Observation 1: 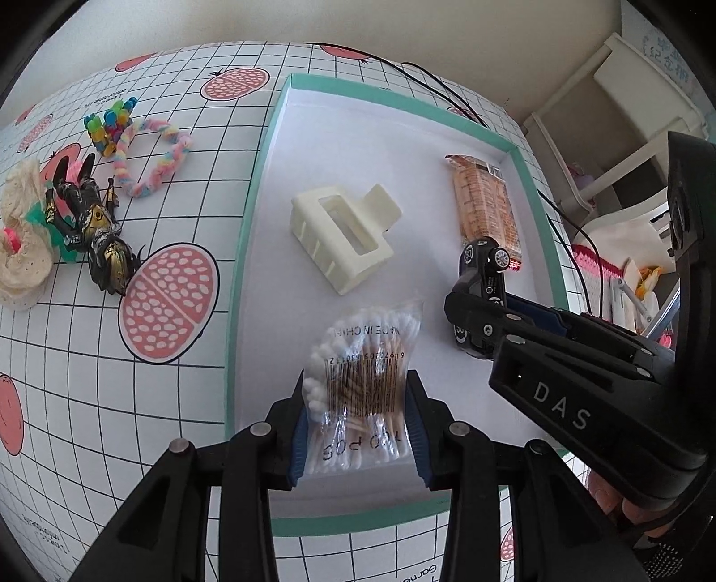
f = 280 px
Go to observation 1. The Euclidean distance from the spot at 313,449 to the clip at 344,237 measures 9.5 cm.
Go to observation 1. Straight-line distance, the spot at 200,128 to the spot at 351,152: 12.4 cm.
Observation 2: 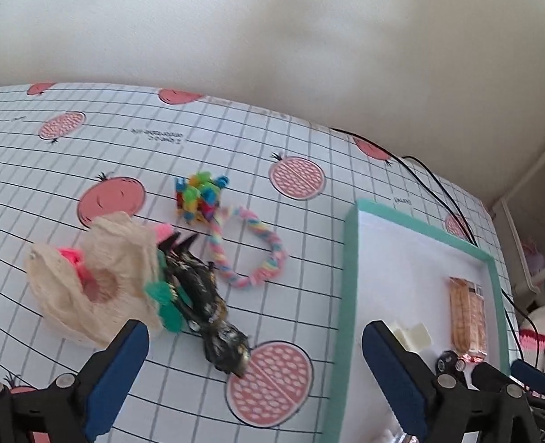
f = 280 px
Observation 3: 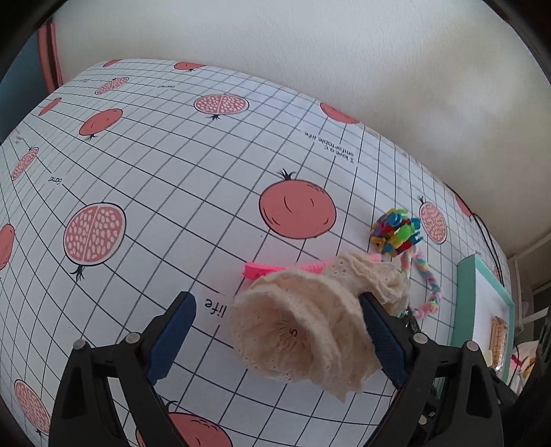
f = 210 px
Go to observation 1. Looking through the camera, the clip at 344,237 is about 12.7 cm away.
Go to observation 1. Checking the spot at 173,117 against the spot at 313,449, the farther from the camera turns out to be the spot at 173,117.
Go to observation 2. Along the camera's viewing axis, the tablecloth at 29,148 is 24.7 cm out.
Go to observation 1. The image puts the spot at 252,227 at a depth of 14.6 cm.
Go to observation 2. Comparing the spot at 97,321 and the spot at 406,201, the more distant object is the spot at 406,201.
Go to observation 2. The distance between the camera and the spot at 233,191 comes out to 27.5 cm.
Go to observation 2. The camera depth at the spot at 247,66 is 39.6 cm.
